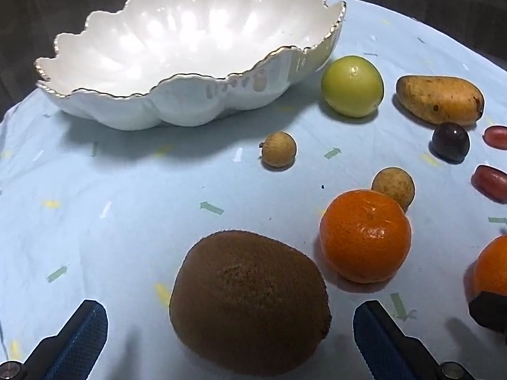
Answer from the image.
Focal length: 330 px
From which side should air be blown at the green apple to move it away from the photo's middle, left or right?
(A) right
(B) left
B
After releasing the brown kiwi, which way in the camera image should the wrist move to get to the green apple, left or right?
(A) left
(B) right
B
Cropping away the lower part of the picture bit by bit, which of the brown kiwi or the green apple is the last to remain?
(A) the brown kiwi
(B) the green apple
B
If you slide a sheet of paper down over the printed photo from its top edge, which of the green apple or the brown kiwi gets hidden first?
(A) the green apple
(B) the brown kiwi
A
To stretch a string straight from the camera to one object, which needs the shorter string, the brown kiwi or the green apple?
(A) the brown kiwi
(B) the green apple
A
